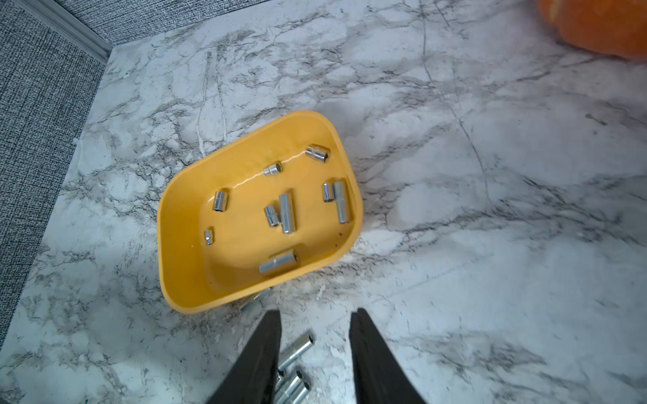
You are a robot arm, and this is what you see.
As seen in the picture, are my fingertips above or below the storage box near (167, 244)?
Below.
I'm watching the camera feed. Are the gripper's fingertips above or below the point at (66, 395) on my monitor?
Above.
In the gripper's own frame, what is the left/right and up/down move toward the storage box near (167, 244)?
Left by 18.5 cm and down by 8.6 cm.
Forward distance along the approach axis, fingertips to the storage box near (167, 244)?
Roughly 16.1 cm.
